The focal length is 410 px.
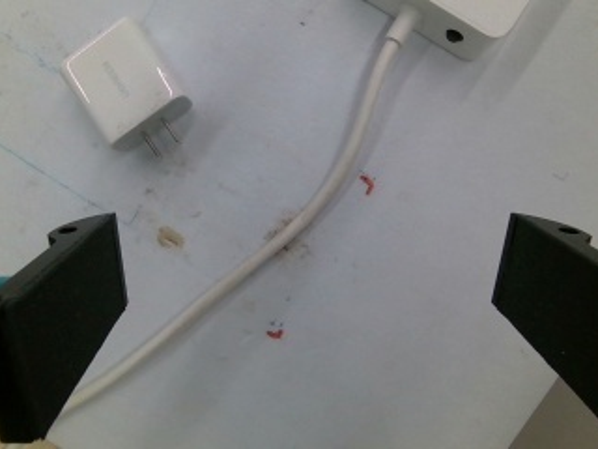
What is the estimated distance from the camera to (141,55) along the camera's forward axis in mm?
192

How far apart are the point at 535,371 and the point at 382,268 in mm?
101

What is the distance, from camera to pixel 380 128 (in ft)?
0.728

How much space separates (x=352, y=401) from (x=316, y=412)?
0.021 m

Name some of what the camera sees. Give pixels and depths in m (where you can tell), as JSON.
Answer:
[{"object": "charger", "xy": [126, 94], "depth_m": 0.192}, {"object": "white cable", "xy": [326, 191]}]

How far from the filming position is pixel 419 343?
227 millimetres

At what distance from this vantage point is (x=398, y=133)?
0.729 feet

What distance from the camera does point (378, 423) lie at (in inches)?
9.01

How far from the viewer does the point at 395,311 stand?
0.743ft

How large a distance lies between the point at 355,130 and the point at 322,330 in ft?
0.360

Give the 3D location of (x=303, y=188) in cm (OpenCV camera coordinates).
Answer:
(0.2, -2.0, 22.3)

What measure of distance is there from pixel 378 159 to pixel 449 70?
60mm

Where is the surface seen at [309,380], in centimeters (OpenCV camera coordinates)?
(0.5, 8.7, 22.7)

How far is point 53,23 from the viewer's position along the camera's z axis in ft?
0.712

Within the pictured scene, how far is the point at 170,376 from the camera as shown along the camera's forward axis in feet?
0.741
